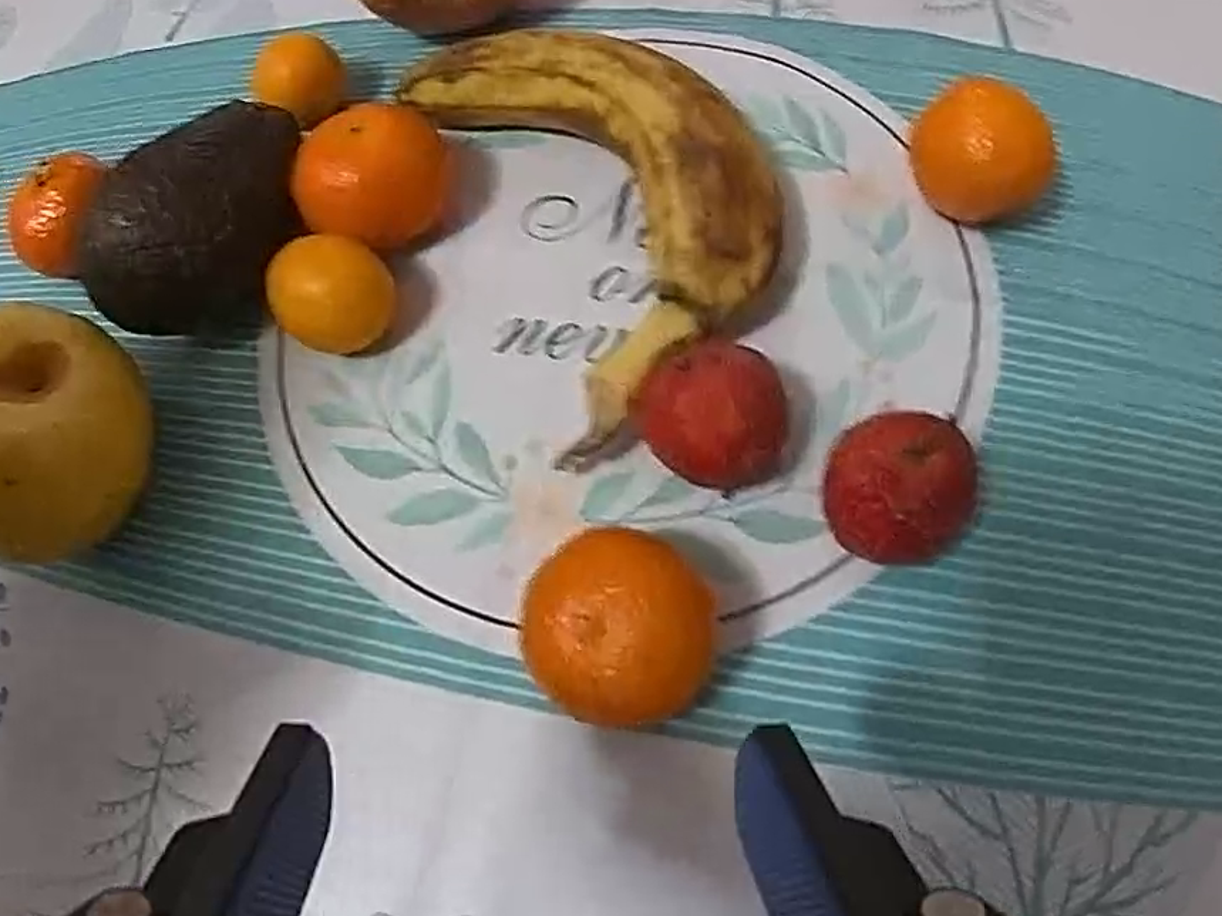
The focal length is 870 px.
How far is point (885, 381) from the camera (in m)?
0.200
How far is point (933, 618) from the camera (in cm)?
17.9
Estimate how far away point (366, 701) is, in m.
0.201
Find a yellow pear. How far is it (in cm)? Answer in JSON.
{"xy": [40, 433], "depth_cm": 19.0}
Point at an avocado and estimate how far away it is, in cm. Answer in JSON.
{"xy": [189, 219], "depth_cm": 21.1}
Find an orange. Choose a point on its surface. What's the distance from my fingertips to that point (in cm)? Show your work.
Where the fingertips would meet: pixel (539, 753), depth ≈ 12.9 cm
Orange: pixel (619, 625), depth ≈ 16.3 cm
Forward = object depth - fingertip depth = 16.3 - 12.9 = 3.4 cm
Right of the fingertips ≈ 1.5 cm
Down from the fingertips ≈ -1.6 cm
Straight-line distance = √(forward² + right² + down²) = √(3.4² + 1.5² + (-1.6)²) = 4.0 cm
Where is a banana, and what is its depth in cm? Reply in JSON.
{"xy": [673, 148], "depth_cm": 20.2}
